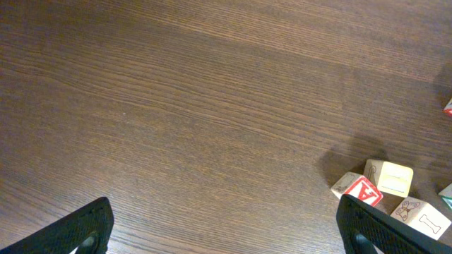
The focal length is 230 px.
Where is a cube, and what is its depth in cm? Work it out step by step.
Position in the image: (390, 176)
Edges: (383, 191), (391, 163)
Apparent span = √((391 - 383)² + (191 - 163)²) = 29 px
Real span ≈ 2.9 cm
Depth = focal length × real span / apparent span = 230 × 2.9 / 29 = 23.0 cm
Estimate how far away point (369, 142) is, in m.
0.26
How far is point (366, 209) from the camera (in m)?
0.08
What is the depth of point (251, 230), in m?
0.26
